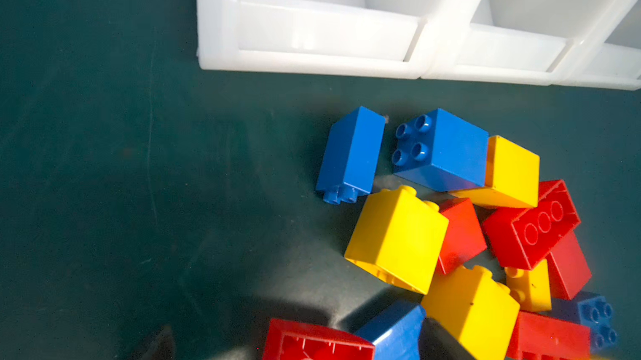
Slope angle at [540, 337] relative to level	2°
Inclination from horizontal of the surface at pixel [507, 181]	1°
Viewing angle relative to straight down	25°
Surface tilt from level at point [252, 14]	44°
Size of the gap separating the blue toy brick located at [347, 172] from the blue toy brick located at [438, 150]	0.03 m
